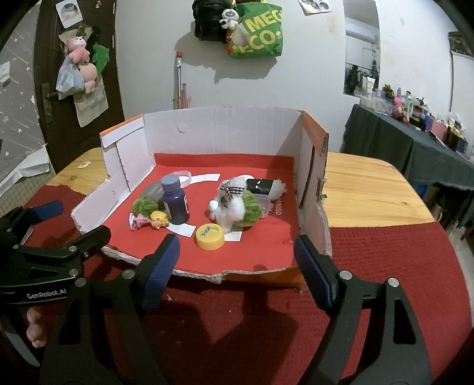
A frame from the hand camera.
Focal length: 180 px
### In the camera's frame, with x forward, y left, z up, what is the (x, y, z) position of the yellow lid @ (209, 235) in cm?
(18.0, 2.6, -4.7)

### If the camera's axes are x forward, y left, z up, what are the coordinates of the green fluffy ball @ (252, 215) relative to the camera, in cm?
(18.7, -1.7, -2.8)

### Estimate the camera-relative 3D coordinates of the dark blue bottle. Units: cm. Axes: x forward, y left, z up.
(19.5, 6.7, -1.4)

